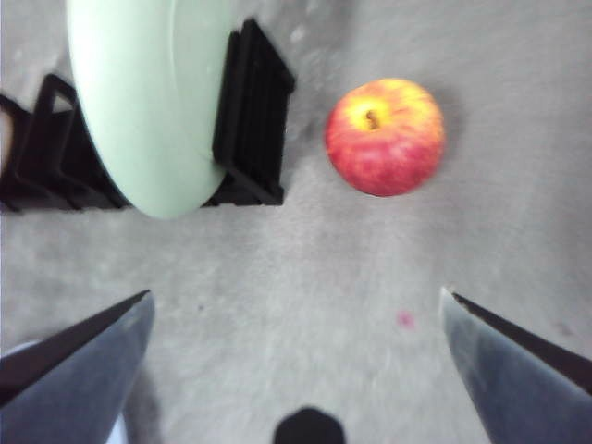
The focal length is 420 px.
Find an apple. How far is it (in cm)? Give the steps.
Pixel: (385, 138)
Edge pixels: (333, 164), (439, 111)
Size in pixels = √((439 − 333)² + (164 − 111)²) = 119 px
Actual size ≈ 7.2 cm
Distance = focal length × actual size ÷ size in pixels = 420 × 7.2 ÷ 119 = 25.4 cm
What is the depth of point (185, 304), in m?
0.339
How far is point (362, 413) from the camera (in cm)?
26.5
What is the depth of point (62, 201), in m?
0.394
